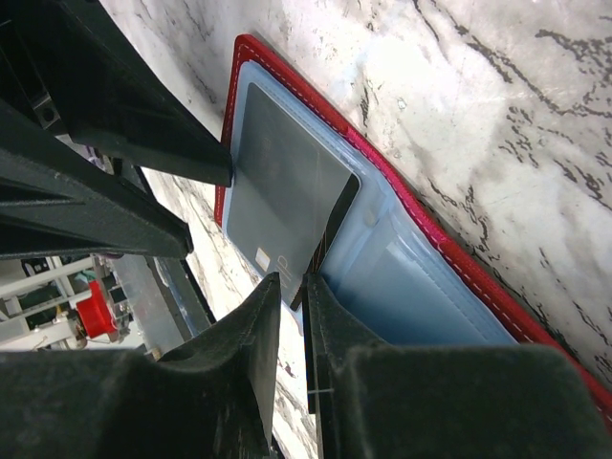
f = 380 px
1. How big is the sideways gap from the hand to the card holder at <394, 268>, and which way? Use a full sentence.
The left/right gap between the gripper fingers and the card holder at <394, 268> measures 3.0 cm right.
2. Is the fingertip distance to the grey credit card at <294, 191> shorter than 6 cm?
Yes
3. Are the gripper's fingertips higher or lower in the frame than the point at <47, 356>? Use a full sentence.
The gripper's fingertips are higher in the frame.
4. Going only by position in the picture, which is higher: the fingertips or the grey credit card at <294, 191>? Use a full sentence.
The grey credit card at <294, 191> is higher in the picture.
